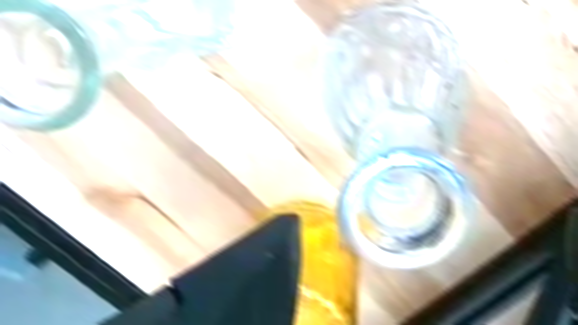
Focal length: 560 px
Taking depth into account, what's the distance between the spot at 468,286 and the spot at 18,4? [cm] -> distance from the spot at 468,286 to the spot at 18,4 is roughly 25.9 centimetres
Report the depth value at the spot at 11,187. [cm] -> Along the camera's viewing axis, the spot at 11,187 is 32.7 centimetres out.
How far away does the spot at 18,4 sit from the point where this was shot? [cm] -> The range from the camera to the spot at 18,4 is 15.0 centimetres.
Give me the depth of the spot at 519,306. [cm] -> Measured from the camera, the spot at 519,306 is 30.9 centimetres away.
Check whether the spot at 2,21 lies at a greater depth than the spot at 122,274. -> No.
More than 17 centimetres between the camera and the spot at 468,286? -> Yes.
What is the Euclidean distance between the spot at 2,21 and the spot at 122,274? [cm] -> The Euclidean distance from the spot at 2,21 to the spot at 122,274 measures 21.5 centimetres.
